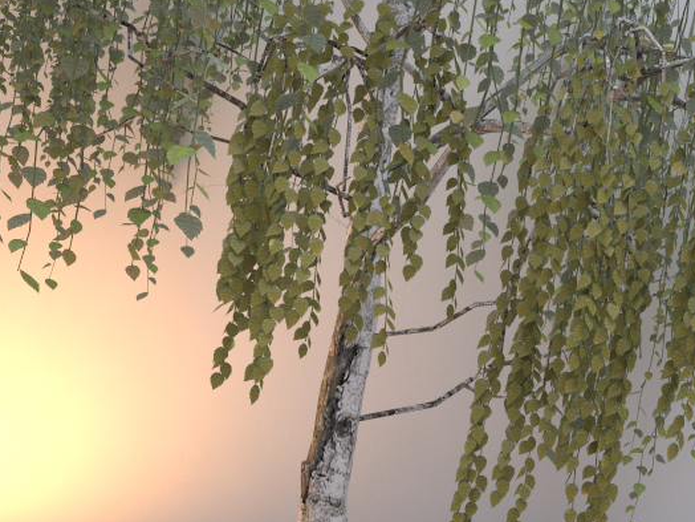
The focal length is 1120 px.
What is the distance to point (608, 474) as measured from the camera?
150 cm

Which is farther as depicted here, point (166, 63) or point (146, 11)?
point (146, 11)

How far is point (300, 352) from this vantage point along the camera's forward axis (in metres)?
1.71

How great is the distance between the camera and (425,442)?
302 cm

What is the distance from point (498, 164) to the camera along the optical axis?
3048 mm

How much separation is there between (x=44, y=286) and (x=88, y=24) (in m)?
0.80

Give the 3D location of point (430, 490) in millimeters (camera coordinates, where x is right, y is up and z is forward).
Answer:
(190, -590, 3015)

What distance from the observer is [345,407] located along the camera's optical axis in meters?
2.47

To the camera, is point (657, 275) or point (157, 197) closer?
point (157, 197)

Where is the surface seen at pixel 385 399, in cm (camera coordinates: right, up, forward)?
(8, -35, 302)

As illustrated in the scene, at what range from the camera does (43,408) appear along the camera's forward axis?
3.01 m

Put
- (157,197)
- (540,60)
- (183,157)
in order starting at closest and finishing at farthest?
(183,157) → (157,197) → (540,60)

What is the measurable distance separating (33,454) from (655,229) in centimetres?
180

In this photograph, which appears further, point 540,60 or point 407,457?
point 407,457

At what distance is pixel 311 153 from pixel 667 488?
183 cm

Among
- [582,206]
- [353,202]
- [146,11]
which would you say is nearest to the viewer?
[582,206]

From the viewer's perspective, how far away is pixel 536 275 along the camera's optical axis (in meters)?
1.52

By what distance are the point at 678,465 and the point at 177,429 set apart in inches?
49.8

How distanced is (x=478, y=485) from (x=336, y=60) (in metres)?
0.61

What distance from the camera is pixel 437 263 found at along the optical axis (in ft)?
9.96

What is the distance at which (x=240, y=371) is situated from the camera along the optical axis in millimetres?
3020

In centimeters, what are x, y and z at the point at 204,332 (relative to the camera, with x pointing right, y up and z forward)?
(-33, -18, 302)

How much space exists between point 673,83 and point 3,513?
1.96 metres
